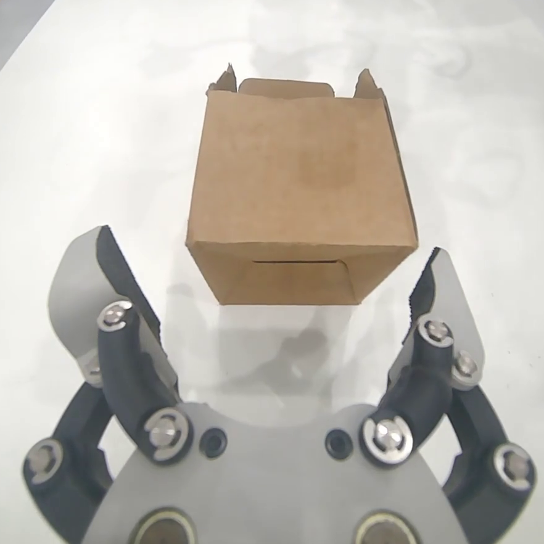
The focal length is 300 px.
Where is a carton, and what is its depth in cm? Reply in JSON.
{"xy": [300, 194], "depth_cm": 10.4}
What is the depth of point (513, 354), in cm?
16.0
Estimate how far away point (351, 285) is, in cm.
13.5
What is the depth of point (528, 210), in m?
0.208
